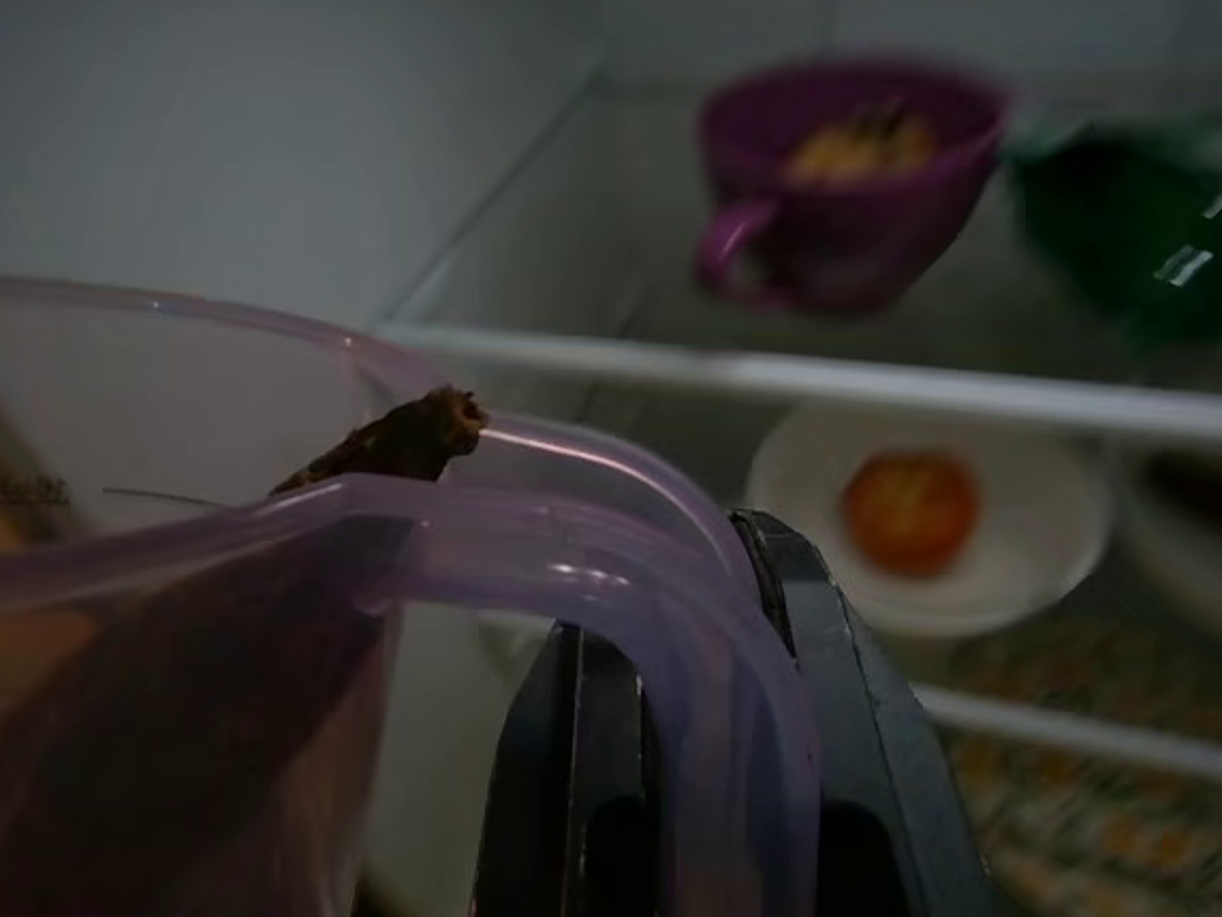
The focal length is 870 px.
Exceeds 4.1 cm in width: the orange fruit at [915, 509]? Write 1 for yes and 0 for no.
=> 1
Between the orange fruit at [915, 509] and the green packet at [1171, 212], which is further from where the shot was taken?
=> the orange fruit
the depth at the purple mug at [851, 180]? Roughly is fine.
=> 0.25 m
